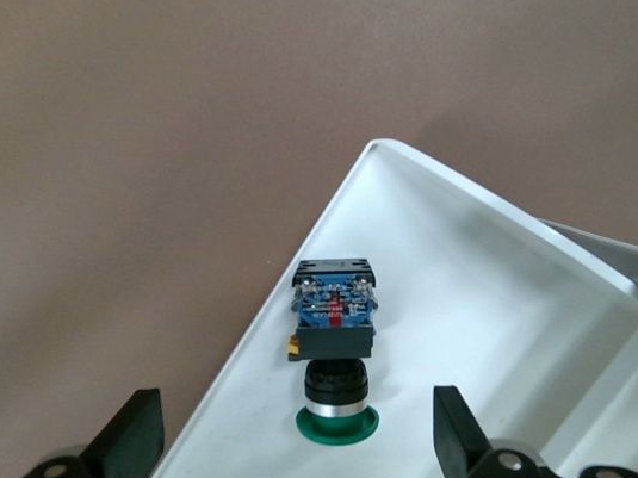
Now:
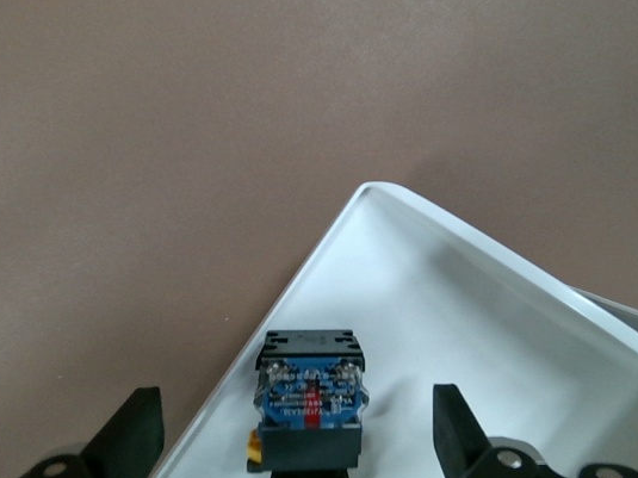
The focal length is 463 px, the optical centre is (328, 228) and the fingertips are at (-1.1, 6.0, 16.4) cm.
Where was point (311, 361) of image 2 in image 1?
[333, 277]
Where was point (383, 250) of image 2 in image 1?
[392, 195]
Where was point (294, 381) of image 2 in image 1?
[321, 292]
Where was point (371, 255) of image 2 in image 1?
[382, 199]
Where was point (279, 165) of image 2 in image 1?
[306, 129]
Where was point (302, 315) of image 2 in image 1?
[327, 249]
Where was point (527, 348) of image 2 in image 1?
[513, 272]
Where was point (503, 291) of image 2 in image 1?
[492, 225]
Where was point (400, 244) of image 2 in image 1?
[405, 190]
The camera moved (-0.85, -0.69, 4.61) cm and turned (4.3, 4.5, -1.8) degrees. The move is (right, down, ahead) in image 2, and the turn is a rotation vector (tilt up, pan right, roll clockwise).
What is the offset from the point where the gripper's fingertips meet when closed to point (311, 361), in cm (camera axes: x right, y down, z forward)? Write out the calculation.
In image 1: (333, 277)
Lens distortion: small
Corrected for the turn = (333, 277) rotated by (-4.3, -4.5, 1.8) degrees = (294, 312)
Disparity in y = 312 − 361 = -49 px
Pixels from centre = 312 − 228 = 84 px
Depth = (focal length × move down − pixels from centre × move ahead) / disparity = (463 × (-0.69) − 84 × 4.61) / (-49) = (-319.47 − 387.24) / (-49) = -706.71 / (-49) = 14.4 cm
Right of the camera = (x − centre x) × depth / focal length = (311 − 328) × 14.4 / 463 = -0.5 cm
Down from the camera = (y − centre y) × depth / focal length = (361 − 228) × 14.4 / 463 = 4.1 cm
Offset = (right, down, depth) − fingertips = (-0.5, 4.1, 14.4) − (-1.1, 6.0, 16.4) = (0.6, -1.9, -2.0) cm
Between the fingers? no
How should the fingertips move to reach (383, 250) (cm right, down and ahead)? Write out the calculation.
In image 1: (392, 195)
Lens distortion: small
Corrected for the turn = (392, 195) rotated by (-4.3, -4.5, 1.8) degrees = (356, 231)
Disparity in x = 356 − 383 = -27 px
Pixels from centre = 356 − 328 = 28 px
Depth = (focal length × move right − pixels from centre × move ahead) / disparity = (463 × (-0.85) − 28 × 4.61) / (-27) = (-393.55 − 129.08) / (-27) = -522.63 / (-27) = 19.4 cm
Right of the camera = (x − centre x) × depth / focal length = (383 − 328) × 19.4 / 463 = 2.3 cm
Down from the camera = (y − centre y) × depth / focal length = (250 − 228) × 19.4 / 463 = 0.9 cm
Offset = (right, down, depth) − fingertips = (2.3, 0.9, 19.4) − (-1.1, 6.0, 16.4) = (3.4, -5.1, 3.0) cm
Between the fingers? no
